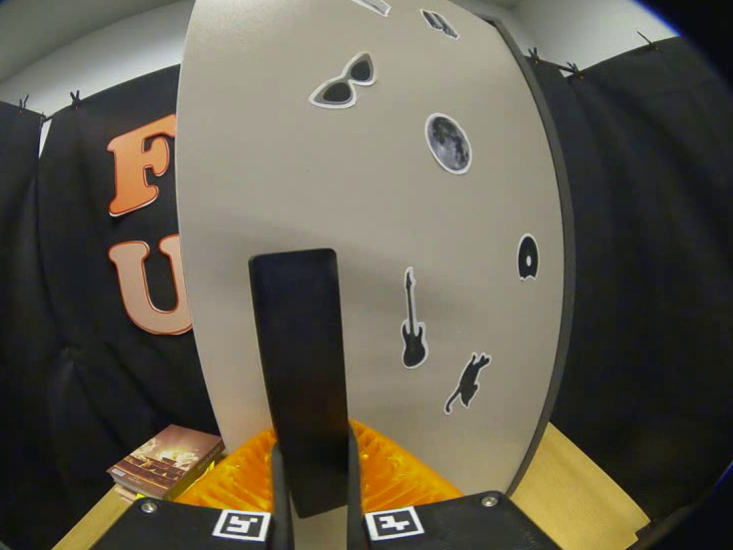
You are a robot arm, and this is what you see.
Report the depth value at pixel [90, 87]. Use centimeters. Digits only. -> 66.1
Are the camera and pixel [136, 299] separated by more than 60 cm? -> Yes
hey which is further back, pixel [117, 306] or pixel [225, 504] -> pixel [117, 306]
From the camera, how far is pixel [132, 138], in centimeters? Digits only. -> 69.1
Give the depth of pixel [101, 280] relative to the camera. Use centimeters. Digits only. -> 70.8
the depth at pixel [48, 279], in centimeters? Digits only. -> 64.8
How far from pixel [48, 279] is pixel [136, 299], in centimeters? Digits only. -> 36.0
